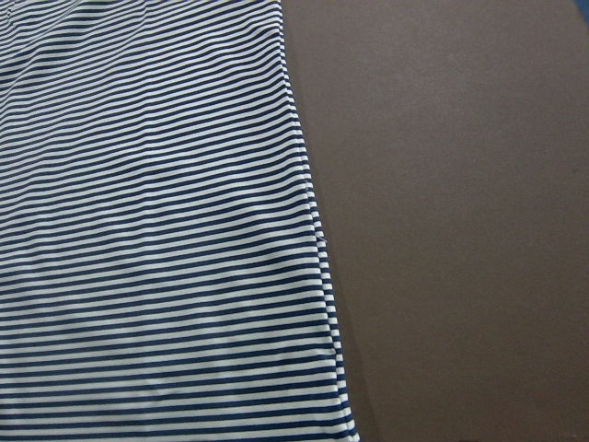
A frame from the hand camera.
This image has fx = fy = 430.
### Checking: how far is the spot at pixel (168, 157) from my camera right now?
About 29.4 centimetres.

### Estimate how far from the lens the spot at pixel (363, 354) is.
Around 22.5 centimetres.

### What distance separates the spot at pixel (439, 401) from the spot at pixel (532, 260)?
I'd say 8.5 centimetres.

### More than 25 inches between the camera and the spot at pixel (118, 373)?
no

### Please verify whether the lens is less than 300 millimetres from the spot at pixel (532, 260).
yes

